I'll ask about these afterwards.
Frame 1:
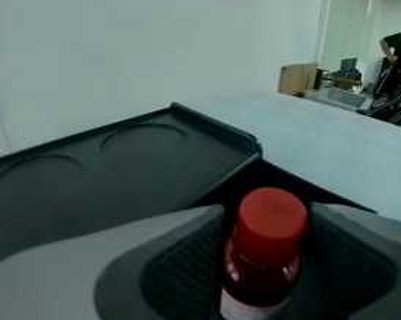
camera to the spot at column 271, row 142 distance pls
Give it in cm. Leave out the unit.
35.3

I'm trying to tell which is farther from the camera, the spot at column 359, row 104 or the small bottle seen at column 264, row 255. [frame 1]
spot at column 359, row 104

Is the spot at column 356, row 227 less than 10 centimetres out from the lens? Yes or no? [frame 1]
yes

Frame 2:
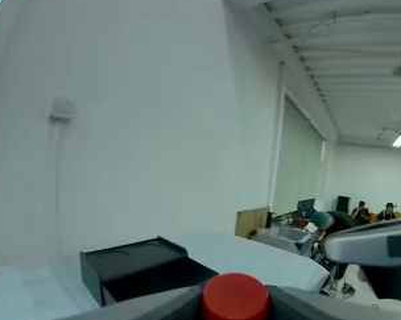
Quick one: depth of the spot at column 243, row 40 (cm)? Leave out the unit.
153.7

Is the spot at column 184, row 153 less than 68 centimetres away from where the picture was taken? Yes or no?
no

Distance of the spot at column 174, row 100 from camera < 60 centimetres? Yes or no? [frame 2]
no

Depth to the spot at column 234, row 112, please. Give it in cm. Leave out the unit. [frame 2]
150.4

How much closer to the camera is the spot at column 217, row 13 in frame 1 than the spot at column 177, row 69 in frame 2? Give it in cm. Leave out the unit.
41.7

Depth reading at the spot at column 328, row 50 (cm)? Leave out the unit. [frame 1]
206.1

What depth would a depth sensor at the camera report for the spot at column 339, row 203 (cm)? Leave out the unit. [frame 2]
422.9

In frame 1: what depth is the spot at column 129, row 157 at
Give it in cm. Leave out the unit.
19.9

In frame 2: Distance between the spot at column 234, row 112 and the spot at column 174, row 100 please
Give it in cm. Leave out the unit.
55.6

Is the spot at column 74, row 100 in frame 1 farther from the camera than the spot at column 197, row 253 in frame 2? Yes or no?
no

